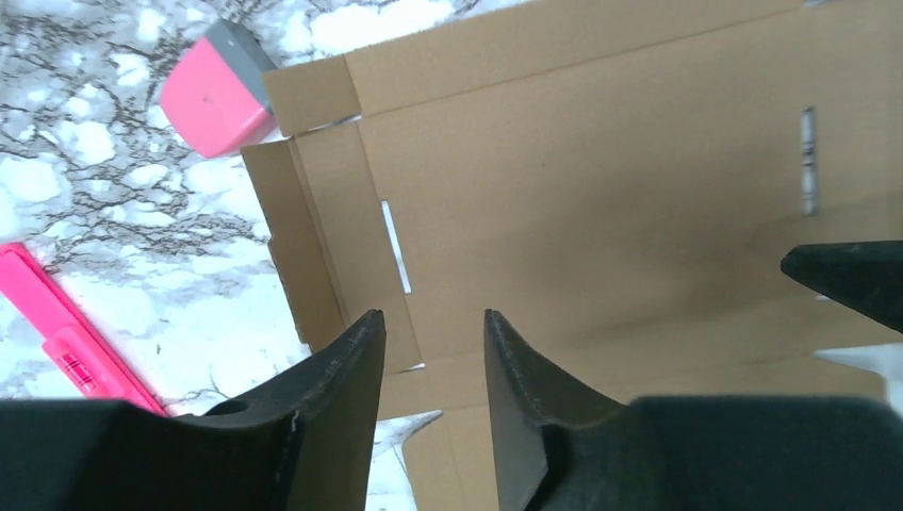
**Turning the camera which way, left or right, would succeed in moving the pink eraser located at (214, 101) toward the centre of the frame?**
left

**In the camera's view, which way, left or right, should the pink eraser be pushed to move it toward the gripper?**
right

